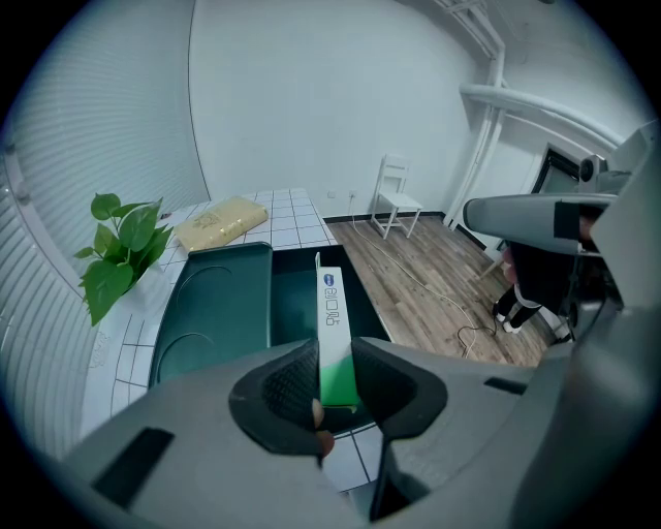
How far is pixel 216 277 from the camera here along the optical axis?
0.607ft

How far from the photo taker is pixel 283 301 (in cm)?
24.6

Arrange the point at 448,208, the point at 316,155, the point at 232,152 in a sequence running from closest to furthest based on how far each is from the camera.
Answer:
the point at 232,152, the point at 316,155, the point at 448,208

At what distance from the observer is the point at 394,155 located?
62.15 inches

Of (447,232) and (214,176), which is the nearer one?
(214,176)

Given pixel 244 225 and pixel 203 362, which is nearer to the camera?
pixel 203 362

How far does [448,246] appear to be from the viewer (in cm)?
196.2

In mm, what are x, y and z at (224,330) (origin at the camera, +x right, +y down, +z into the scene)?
(-115, 70, 139)

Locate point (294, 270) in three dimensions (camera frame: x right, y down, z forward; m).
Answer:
(-0.070, 0.011, 0.281)

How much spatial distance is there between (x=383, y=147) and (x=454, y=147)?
4.431 feet

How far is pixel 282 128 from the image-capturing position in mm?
1006

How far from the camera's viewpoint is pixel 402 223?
2218 mm

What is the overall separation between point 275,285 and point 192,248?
0.21 metres

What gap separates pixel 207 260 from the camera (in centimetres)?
20.2

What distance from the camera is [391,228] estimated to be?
2.08 meters

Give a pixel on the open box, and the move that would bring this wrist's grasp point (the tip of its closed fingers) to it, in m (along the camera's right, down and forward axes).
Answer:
(211, 311), offset (-0.150, 0.002, 0.041)

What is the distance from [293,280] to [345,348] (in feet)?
0.64

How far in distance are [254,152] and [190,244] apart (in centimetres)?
119.2
